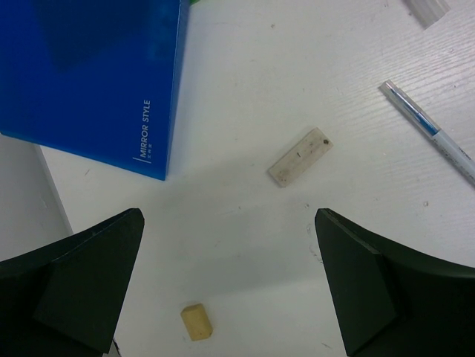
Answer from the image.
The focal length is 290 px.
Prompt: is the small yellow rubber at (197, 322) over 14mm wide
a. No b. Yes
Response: b

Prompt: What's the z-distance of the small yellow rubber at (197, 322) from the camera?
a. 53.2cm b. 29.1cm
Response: b

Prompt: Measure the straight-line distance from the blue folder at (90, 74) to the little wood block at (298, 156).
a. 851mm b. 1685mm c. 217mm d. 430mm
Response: c

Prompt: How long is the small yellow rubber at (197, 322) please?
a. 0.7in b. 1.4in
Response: b

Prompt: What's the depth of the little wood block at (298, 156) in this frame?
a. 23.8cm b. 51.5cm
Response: a

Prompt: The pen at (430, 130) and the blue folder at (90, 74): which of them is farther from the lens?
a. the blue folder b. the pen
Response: a

